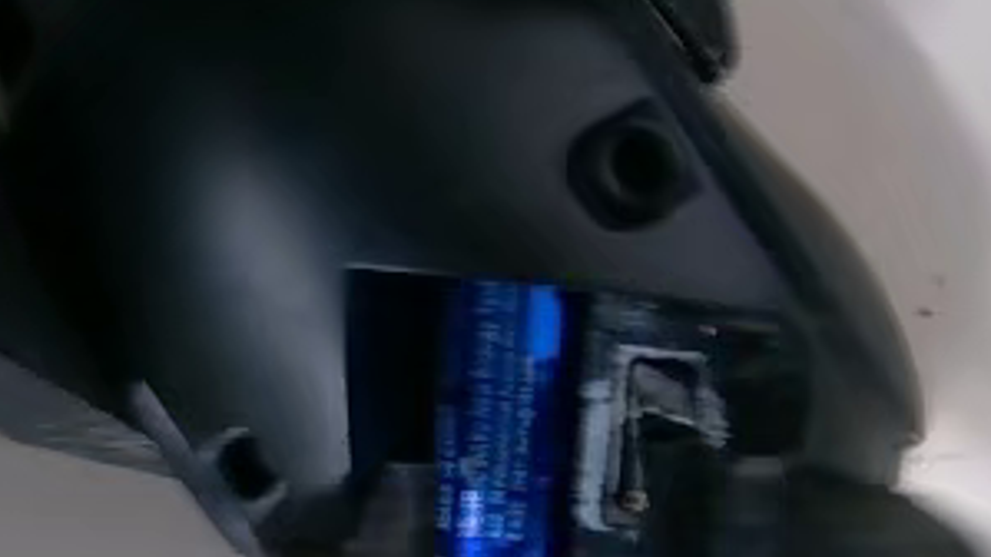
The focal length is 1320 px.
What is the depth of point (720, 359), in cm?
10.3
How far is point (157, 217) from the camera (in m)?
0.107
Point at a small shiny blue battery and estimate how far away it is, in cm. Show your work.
Position in the image: (502, 349)
Edge pixels: (437, 464), (560, 470)
Size in the image = sqrt((560 - 437)**2 + (470 - 464)**2) = 123 px
Real size ~ 1.0 cm
Distance = focal length * real size / size in the image = 1320 * 1.0 / 123 = 10.7 cm
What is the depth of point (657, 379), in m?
0.104
